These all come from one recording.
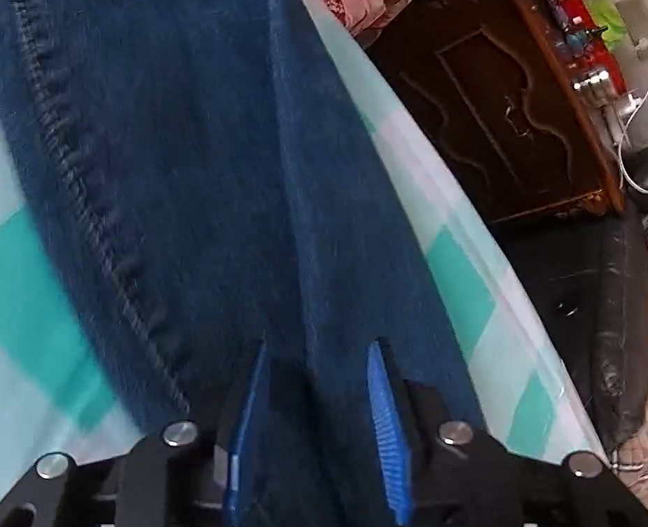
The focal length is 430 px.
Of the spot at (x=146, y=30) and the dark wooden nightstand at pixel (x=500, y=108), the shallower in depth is the spot at (x=146, y=30).
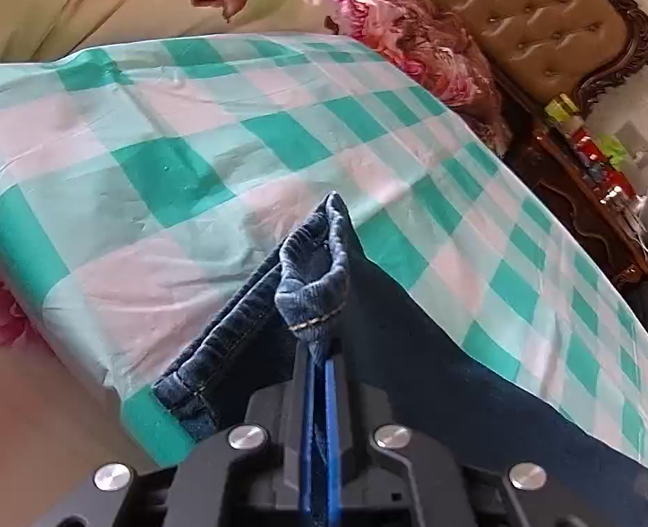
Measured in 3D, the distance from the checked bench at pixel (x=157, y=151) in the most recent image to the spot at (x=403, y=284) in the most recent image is 18.3 centimetres.
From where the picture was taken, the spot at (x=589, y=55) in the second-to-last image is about 70.0 centimetres away.
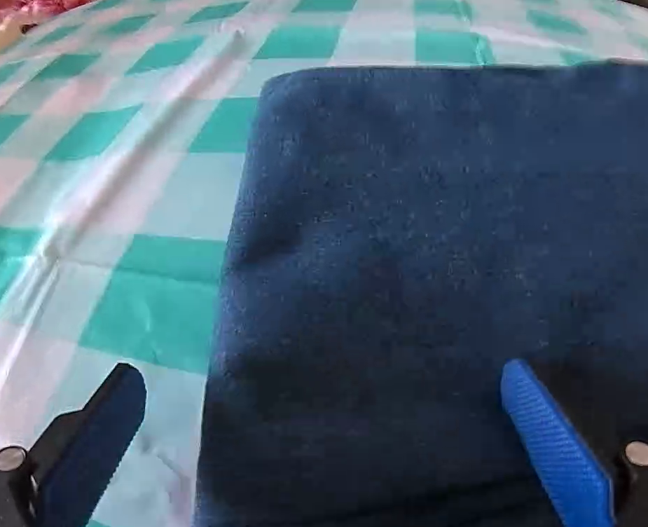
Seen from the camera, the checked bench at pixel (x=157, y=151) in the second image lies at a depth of 23.4 centimetres.
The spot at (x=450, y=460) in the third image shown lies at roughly 9.9 centimetres from the camera.
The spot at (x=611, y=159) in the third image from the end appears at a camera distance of 75.0 centimetres.
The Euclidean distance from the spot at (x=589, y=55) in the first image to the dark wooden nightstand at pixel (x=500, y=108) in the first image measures 27.7 centimetres.
